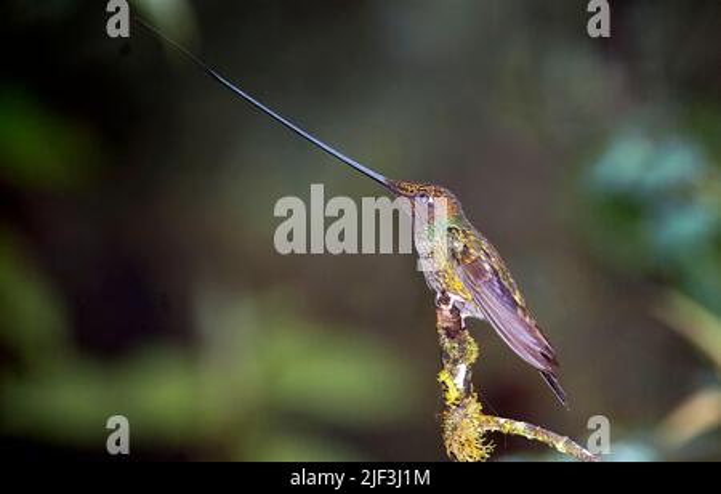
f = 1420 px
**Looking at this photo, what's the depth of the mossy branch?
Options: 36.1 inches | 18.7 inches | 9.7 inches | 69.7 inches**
18.7 inches

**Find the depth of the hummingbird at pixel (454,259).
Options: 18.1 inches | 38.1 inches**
18.1 inches

